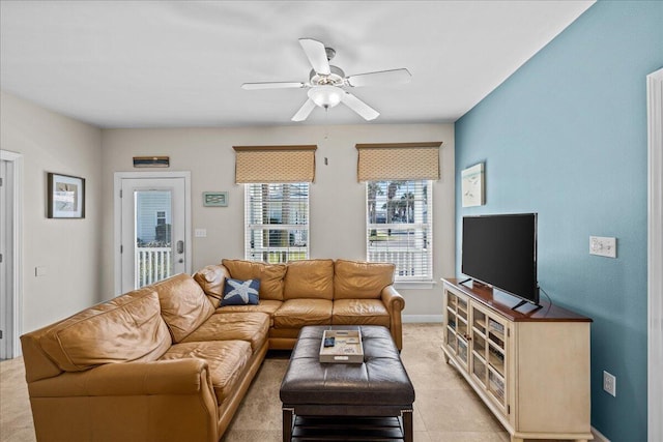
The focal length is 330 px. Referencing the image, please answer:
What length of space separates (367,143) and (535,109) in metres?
2.08

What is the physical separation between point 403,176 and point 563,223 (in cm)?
221

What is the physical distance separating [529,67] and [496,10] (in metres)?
0.84

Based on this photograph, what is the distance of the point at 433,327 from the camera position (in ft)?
13.7

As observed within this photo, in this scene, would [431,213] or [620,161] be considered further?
[431,213]

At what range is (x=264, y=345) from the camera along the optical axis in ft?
10.1

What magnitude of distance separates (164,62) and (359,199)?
263 cm

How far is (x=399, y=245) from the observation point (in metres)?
4.39

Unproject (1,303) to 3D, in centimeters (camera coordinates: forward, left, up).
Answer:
(325, 325, -82)

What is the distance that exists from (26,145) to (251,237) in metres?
2.52

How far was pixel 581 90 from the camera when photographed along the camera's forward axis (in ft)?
6.81

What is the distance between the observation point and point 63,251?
150 inches

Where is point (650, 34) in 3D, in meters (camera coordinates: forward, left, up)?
(1.62, -1.57, 0.92)

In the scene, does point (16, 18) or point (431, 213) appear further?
point (431, 213)

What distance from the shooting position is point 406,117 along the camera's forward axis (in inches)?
160

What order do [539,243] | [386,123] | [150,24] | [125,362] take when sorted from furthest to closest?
[386,123]
[539,243]
[150,24]
[125,362]

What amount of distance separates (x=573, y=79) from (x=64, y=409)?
11.5 ft

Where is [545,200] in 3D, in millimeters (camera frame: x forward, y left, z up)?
(2457, -1595, 154)

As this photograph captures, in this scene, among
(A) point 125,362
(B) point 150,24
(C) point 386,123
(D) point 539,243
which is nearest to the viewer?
(A) point 125,362

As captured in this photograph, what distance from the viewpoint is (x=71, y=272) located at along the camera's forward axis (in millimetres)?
3939

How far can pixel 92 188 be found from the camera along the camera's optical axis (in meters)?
4.31

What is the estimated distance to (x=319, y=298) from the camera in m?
3.82

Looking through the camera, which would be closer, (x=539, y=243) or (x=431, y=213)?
(x=539, y=243)
